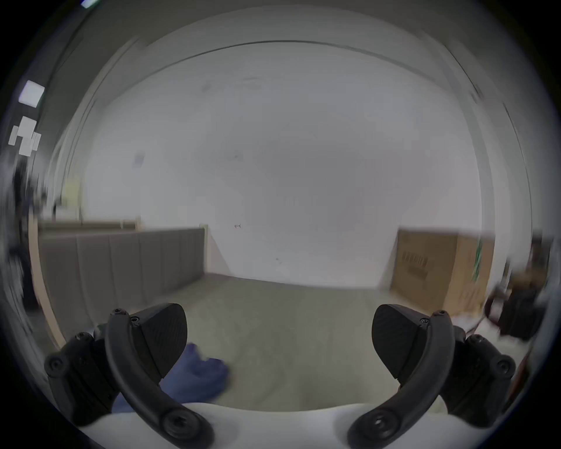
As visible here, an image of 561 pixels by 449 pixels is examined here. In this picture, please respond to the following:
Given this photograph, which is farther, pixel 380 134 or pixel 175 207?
pixel 175 207

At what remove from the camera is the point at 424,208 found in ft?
3.445

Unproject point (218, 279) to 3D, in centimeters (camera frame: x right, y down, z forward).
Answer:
(-47.0, 41.2, 115.9)

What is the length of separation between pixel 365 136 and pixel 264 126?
0.833 meters

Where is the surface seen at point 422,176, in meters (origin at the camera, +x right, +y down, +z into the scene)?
(1.212, -0.414, 1.047)

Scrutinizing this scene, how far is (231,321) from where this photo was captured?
64.0 centimetres

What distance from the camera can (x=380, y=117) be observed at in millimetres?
1090

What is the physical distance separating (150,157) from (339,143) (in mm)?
1876

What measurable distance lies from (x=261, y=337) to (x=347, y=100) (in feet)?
5.829

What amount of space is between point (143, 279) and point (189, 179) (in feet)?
3.183

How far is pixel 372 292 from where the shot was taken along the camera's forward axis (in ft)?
3.178

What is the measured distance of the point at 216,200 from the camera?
125.3 cm

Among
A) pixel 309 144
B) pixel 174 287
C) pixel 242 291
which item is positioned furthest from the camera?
pixel 309 144

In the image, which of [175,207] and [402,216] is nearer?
[402,216]

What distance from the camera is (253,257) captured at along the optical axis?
1225 mm

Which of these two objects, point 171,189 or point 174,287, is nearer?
point 174,287

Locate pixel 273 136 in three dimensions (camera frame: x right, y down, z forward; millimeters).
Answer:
(-55, -708, 1203)

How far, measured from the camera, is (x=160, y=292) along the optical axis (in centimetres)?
68.6

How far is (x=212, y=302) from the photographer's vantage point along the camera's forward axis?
79.2 cm

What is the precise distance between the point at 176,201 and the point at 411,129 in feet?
7.441

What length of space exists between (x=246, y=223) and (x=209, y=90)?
1510 millimetres

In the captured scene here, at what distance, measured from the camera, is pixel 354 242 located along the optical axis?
3.751ft

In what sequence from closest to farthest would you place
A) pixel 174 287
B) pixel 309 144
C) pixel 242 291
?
pixel 174 287 → pixel 242 291 → pixel 309 144
